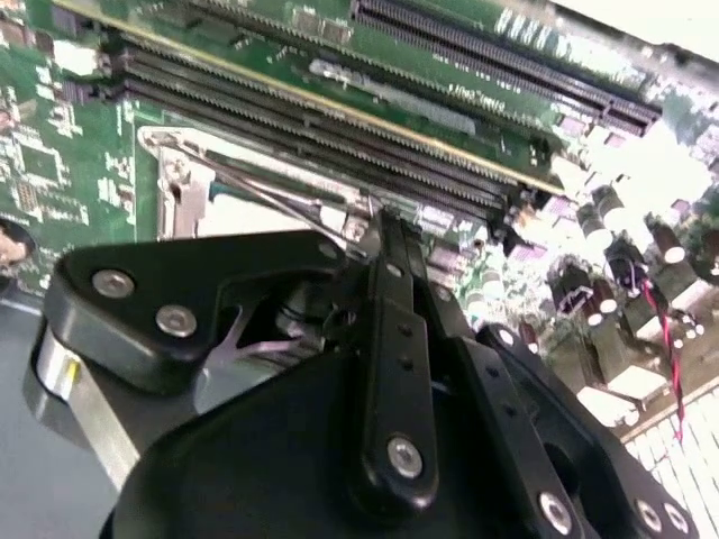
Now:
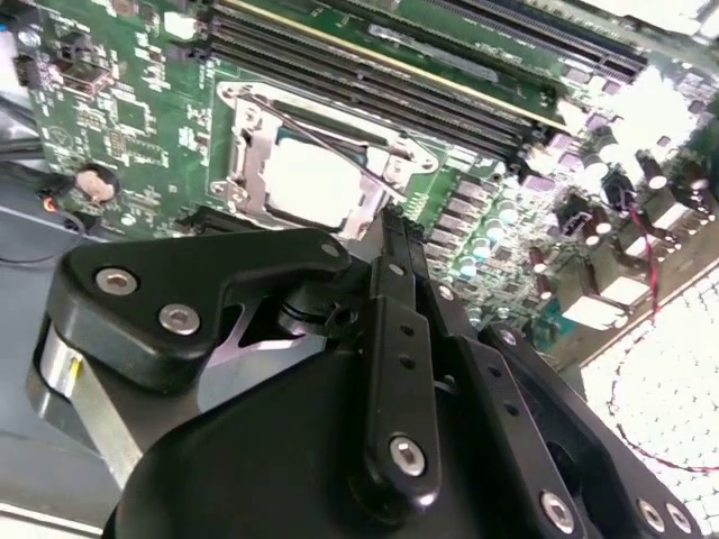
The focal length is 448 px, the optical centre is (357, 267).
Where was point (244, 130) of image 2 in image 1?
[172, 184]
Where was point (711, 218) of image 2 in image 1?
out of view
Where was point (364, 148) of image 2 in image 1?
[317, 208]
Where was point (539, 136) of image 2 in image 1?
[529, 198]
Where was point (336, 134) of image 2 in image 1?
[282, 190]
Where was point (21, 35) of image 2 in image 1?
out of view
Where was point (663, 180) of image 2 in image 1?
[680, 252]
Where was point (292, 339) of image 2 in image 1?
on the gripper
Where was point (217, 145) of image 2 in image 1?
[143, 200]
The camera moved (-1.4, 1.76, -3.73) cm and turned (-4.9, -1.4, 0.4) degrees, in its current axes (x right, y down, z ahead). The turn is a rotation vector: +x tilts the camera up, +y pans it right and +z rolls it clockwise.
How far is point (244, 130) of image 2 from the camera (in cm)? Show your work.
Same point in image 1: (172, 184)
Lens distortion: small
Corrected for the turn = (172, 184) rotated by (4.9, 1.4, -0.4) degrees = (181, 146)
Parallax in x = 181 - 244 = -63 px
Pixels from centre = 181 - 357 = -176 px
Depth = (focal length · move right - pixels from centre · move ahead) / parallax = (448 · (-1.4) - (-176) · (-3.73)) / (-63) = (-627.2 - 656.48) / (-63) = -1283.68 / (-63) = 20.4 cm
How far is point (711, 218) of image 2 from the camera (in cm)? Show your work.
Same point in image 1: out of view, so can't triangulate
Estimated depth ≈ 18.2 cm
